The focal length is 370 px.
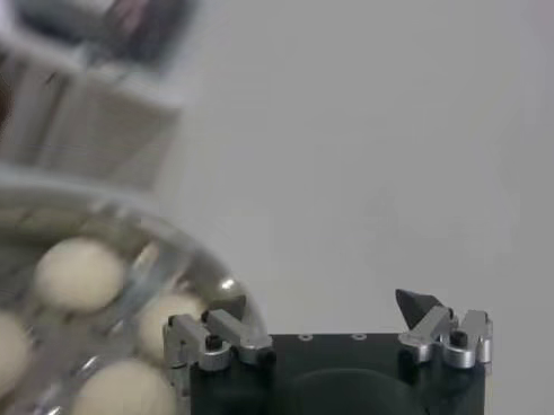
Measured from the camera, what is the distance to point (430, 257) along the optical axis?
45.2cm

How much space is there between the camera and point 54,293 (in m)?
0.35

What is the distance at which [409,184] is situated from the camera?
49.2cm

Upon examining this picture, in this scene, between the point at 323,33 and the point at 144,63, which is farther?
the point at 144,63

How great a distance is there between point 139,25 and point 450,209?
974 millimetres

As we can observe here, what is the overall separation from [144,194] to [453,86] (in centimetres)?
72.0

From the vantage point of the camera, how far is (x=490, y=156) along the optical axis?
0.43 m

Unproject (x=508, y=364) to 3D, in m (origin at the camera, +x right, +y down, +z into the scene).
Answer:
(0.244, 0.166, 0.367)

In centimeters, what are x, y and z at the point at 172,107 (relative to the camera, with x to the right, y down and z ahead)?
(-24.3, -23.3, 89.4)

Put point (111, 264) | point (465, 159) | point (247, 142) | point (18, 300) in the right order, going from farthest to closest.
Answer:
point (247, 142) → point (465, 159) → point (111, 264) → point (18, 300)

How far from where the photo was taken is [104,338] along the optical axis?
0.36 m

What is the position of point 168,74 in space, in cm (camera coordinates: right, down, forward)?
(-27.5, -34.0, 98.1)

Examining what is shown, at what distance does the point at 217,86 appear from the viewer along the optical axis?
32.97 inches

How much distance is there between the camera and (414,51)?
0.53 metres

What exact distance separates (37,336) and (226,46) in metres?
0.70

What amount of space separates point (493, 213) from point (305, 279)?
0.29 m

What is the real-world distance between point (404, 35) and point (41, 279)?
552mm

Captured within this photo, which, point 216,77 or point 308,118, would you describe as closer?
point 308,118

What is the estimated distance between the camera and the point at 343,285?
20.88 inches

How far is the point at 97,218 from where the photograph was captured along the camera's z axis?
40.4cm

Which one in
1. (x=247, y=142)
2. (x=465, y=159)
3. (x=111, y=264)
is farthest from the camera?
(x=247, y=142)

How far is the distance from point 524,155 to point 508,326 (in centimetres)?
19.3

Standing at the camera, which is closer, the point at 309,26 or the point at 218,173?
the point at 309,26
